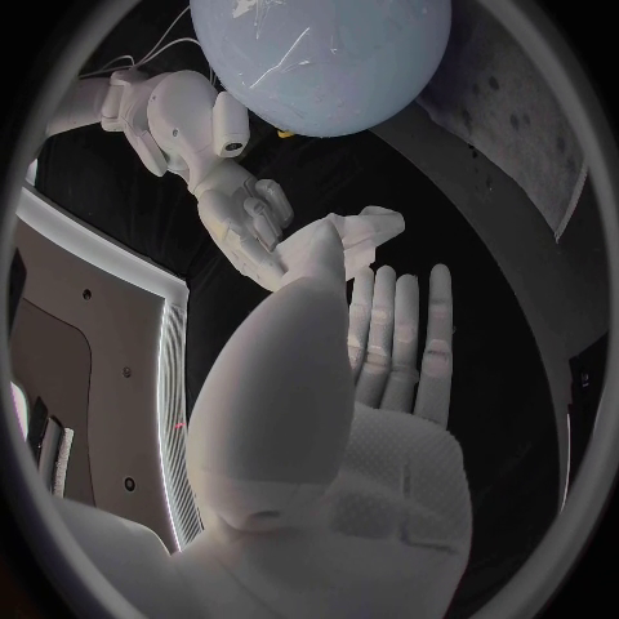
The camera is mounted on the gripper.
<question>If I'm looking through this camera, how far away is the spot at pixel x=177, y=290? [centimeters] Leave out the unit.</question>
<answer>132.6</answer>
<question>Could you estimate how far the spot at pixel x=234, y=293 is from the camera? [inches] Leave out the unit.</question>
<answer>39.1</answer>
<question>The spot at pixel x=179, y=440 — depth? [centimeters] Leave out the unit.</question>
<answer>92.9</answer>
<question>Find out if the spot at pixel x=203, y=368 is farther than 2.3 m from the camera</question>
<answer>No</answer>
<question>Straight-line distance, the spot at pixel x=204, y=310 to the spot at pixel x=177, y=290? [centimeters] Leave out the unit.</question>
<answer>47.3</answer>
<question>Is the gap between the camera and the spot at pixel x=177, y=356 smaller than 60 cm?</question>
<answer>No</answer>
